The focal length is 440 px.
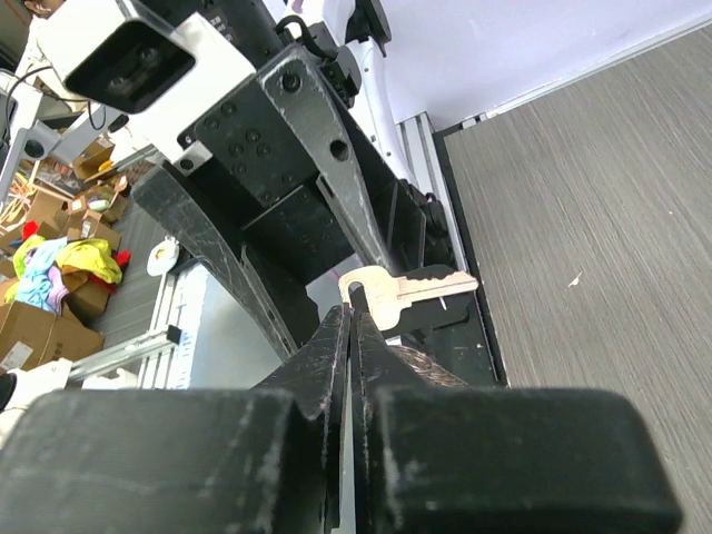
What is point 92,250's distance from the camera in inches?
90.74

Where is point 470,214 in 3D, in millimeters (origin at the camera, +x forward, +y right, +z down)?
(600, 155, -72)

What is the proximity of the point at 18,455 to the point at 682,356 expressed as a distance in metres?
0.498

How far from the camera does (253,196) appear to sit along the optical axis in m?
0.206

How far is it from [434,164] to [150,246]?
227.8 cm

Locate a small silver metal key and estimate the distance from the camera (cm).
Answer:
(417,289), 16.4 cm

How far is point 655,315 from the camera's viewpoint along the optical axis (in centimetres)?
42.8

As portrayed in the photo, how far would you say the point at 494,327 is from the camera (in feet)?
1.645

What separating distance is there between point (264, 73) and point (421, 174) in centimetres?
53.4

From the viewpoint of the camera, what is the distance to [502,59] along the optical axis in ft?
2.240

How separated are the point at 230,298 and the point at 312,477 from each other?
71.6cm

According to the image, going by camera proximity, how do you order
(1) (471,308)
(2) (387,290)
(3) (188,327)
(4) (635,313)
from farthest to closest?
(3) (188,327)
(1) (471,308)
(4) (635,313)
(2) (387,290)

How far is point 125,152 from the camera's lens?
48.77 inches

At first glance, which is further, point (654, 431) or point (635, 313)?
point (635, 313)

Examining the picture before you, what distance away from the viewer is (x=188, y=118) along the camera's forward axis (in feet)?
0.620

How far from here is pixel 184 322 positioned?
77.1cm

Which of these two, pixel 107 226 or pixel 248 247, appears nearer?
pixel 248 247

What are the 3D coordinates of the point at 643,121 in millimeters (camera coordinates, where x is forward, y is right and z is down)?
(545, 361, -183)
